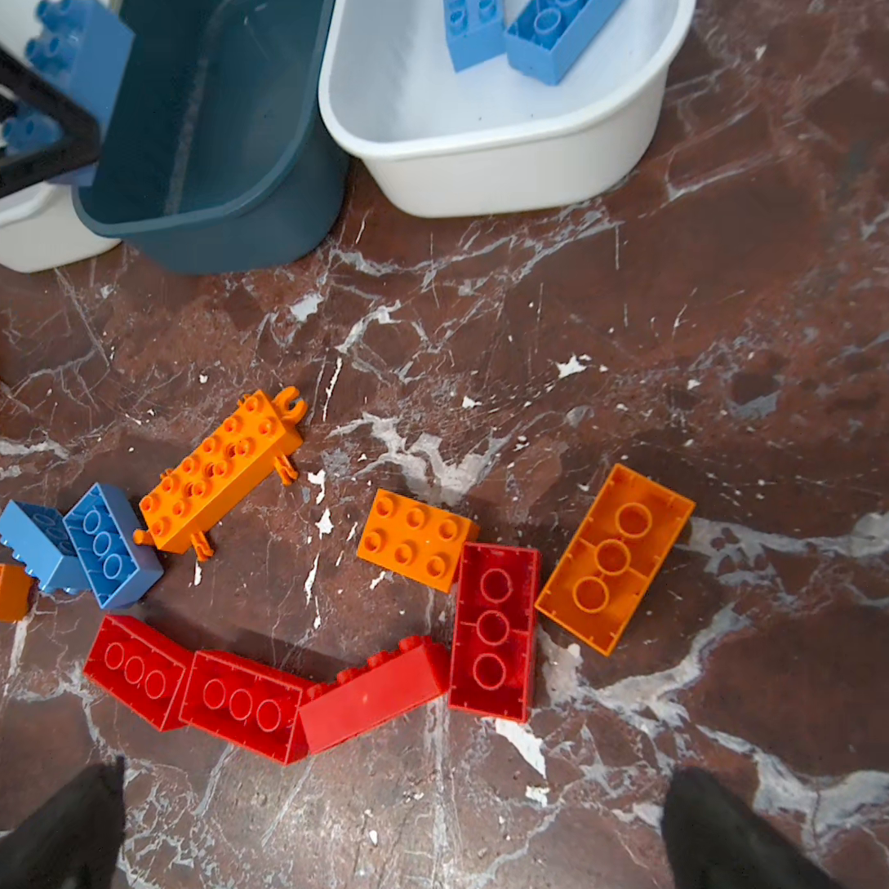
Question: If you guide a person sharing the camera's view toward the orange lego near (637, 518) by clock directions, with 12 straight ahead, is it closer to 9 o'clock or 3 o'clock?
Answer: 3 o'clock.

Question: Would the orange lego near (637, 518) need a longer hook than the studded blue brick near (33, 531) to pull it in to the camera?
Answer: No.

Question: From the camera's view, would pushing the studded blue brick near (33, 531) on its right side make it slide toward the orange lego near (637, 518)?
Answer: No.

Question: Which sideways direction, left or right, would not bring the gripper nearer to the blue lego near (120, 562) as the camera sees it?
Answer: Right.

